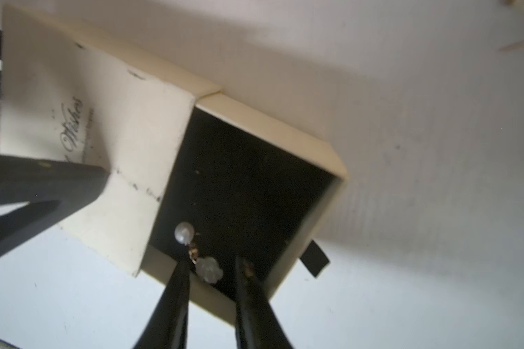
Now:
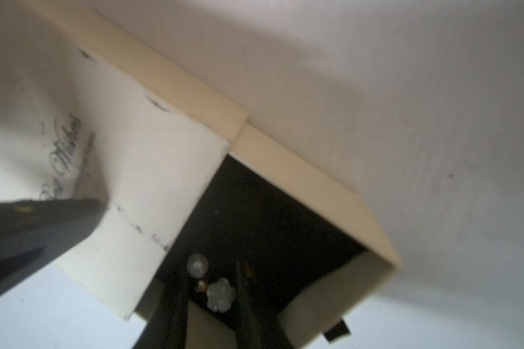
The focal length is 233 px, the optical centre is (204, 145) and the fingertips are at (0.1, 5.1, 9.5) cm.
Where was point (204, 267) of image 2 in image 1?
[190, 233]
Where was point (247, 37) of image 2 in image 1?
[223, 34]
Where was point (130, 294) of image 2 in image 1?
[135, 250]
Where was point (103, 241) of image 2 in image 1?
[109, 204]
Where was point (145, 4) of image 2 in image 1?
[138, 12]
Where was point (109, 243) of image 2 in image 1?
[114, 205]
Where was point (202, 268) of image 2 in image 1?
[189, 234]
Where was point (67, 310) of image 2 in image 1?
[76, 289]
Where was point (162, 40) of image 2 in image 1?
[153, 41]
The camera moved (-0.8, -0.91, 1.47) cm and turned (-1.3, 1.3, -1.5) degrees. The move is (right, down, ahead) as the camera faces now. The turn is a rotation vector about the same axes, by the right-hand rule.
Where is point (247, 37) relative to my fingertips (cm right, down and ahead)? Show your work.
In image 1: (223, 34)
Lens distortion: small
Without the rotation = (223, 34) rotated by (1.3, -1.3, 1.5) degrees = (221, 28)
Parallax in x = 221 - 247 = -26 px
Pixels from centre = 221 - 204 = 17 px
Depth = (focal length * move right - pixels from centre * move ahead) / parallax = (233 * (-0.8) - 17 * 1.47) / (-26) = (-186.4 - 24.99) / (-26) = -211.39 / (-26) = 8.1 cm
Right of the camera ~ 1.5 cm
Down from the camera ~ -3.5 cm
Offset = (right, down, depth) - fingertips = (1.5, -3.5, 8.1) - (0.1, 5.1, 9.5) = (1.4, -8.6, -1.4) cm
If I closed now, would that point be between the fingertips? no
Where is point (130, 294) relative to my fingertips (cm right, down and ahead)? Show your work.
In image 1: (135, 250)
Lens distortion: small
Without the rotation = (135, 250) rotated by (1.3, -1.3, 1.5) degrees = (127, 243)
Parallax in y = 243 - 294 = -51 px
Pixels from centre = 243 - 145 = 98 px
Depth = (focal length * move down - pixels from centre * move ahead) / parallax = (233 * (-0.91) - 98 * 1.47) / (-51) = (-212.03 - 144.06) / (-51) = -356.09 / (-51) = 7.0 cm
Right of the camera ~ -2.2 cm
Down from the camera ~ 4.2 cm
Offset = (right, down, depth) - fingertips = (-2.2, 4.2, 7.0) - (0.1, 5.1, 9.5) = (-2.3, -0.9, -2.5) cm
If I closed now, would that point be between the fingertips? no
